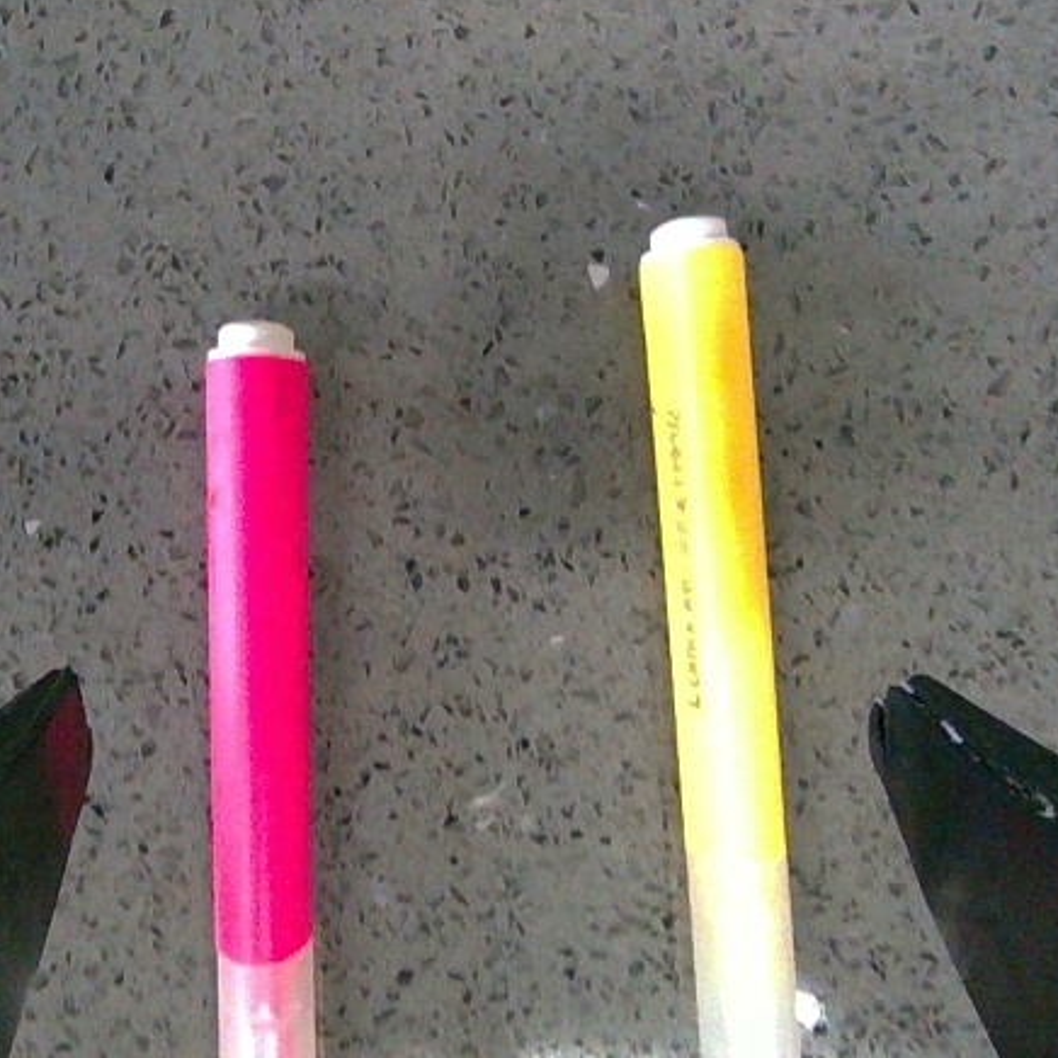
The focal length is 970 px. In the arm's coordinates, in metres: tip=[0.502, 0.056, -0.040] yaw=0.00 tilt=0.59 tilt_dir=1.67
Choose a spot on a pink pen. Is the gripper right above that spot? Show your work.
Pink pen: pixel (258, 377)
Going straight down, the gripper lands at: (457, 650)
Gap right in the picture ≈ -0.030 m
Gap up in the picture ≈ 0.040 m
Picture right, in the arm's axes = (cos(yaw), sin(yaw)) = (cos(0.00), sin(0.00)) = (1.000, 0.000)
Picture up, in the arm's axes = (-sin(yaw), cos(yaw)) = (0.000, 1.000)
Move = gap right * picture right + gap up * picture up = -0.030 * (1.000, 0.000) + 0.040 * (0.000, 1.000) = (-0.030, 0.040) m
New position = tip + move = (0.502, 0.056) + (-0.030, 0.040) = (0.472, 0.096) m
Distance to move = sqrt((-0.030)^2 + 0.040^2) = 0.050 m
Lined up (within 0.02 m)? 0.050 >= 0.02, so no
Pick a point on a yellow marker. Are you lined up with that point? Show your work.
Yellow marker: pixel (690, 270)
Going straight down, the gripper lands at: (457, 650)
Gap right in the picture ≈ 0.033 m
Gap up in the picture ≈ 0.056 m
Picture right, in the arm's axes = (cos(yaw), sin(yaw)) = (cos(0.00), sin(0.00)) = (1.000, 0.000)
Picture up, in the arm's axes = (-sin(yaw), cos(yaw)) = (0.000, 1.000)
Move = gap right * picture right + gap up * picture up = 0.033 * (1.000, 0.000) + 0.056 * (0.000, 1.000) = (0.033, 0.056) m
New position = tip + move = (0.502, 0.056) + (0.033, 0.056) = (0.535, 0.112) m
Distance to move = sqrt(0.033^2 + 0.056^2) = 0.065 m
Lined up (within 0.02 m)? 0.065 >= 0.02, so no
